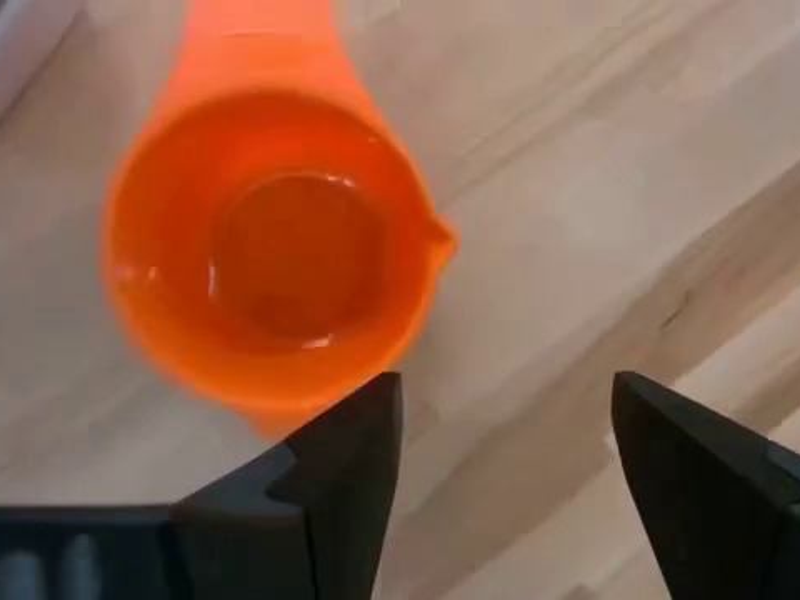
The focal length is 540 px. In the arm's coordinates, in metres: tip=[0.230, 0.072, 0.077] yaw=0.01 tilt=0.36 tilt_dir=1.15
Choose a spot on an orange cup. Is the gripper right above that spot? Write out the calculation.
Orange cup: pixel (270, 265)
Going straight down, the gripper lands at: (455, 350)
Offset right in the picture ≈ -0.064 m
Offset up in the picture ≈ 0.032 m
Picture right, in the arm's axes = (cos(yaw), sin(yaw)) = (cos(0.01), sin(0.01)) = (1.000, 0.010)
Picture up, in the arm's axes = (-sin(yaw), cos(yaw)) = (-0.010, 1.000)
Move = offset right · picture right + offset up · picture up = -0.064 · (1.000, 0.010) + 0.032 · (-0.010, 1.000) = (-0.064, 0.031) m
Goal = tip + move = (0.230, 0.072) + (-0.064, 0.031) = (0.166, 0.103) m
Distance to move = √((-0.064)² + 0.031²) = 0.071 m
Lined up (within 0.02 m)? 0.071 ≥ 0.02, so no
